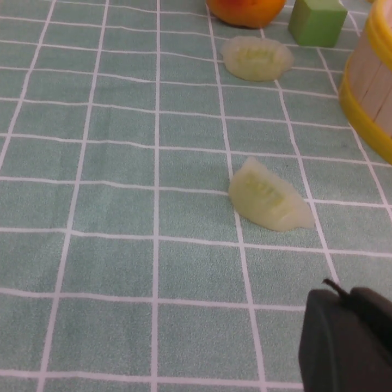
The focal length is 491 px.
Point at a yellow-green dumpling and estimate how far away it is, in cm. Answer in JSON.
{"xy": [268, 199], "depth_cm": 29.3}
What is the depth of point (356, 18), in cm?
50.7
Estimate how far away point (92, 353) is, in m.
0.219
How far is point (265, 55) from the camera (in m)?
0.401
